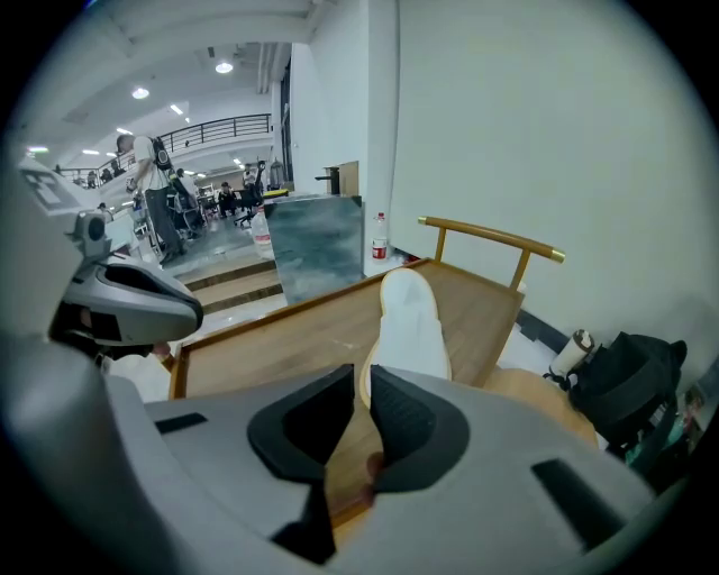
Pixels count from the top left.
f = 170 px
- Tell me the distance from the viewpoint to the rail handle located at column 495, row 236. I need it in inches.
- 13.2 in
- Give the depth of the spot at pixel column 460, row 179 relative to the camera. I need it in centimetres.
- 58.1 cm
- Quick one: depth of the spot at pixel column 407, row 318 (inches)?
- 9.4 in
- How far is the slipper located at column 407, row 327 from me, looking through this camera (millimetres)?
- 225 mm
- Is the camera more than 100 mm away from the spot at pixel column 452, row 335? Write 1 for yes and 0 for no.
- 1
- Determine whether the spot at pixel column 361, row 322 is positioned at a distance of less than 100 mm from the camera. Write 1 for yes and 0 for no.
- 0
